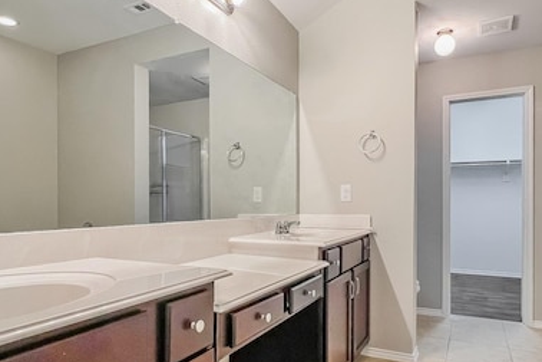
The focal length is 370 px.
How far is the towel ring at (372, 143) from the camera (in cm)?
253.5
